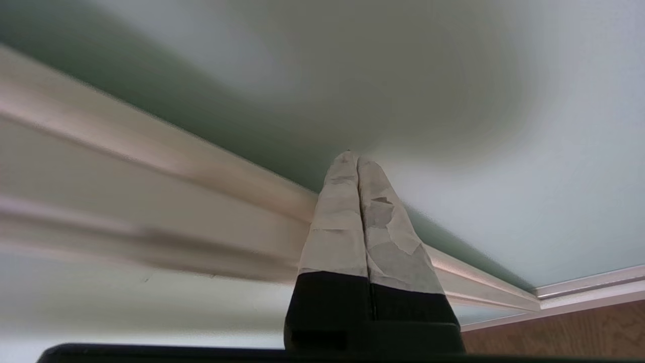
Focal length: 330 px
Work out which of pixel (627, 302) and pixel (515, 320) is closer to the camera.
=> The closer one is pixel (627, 302).
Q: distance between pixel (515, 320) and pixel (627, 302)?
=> My estimate is 209 millimetres.
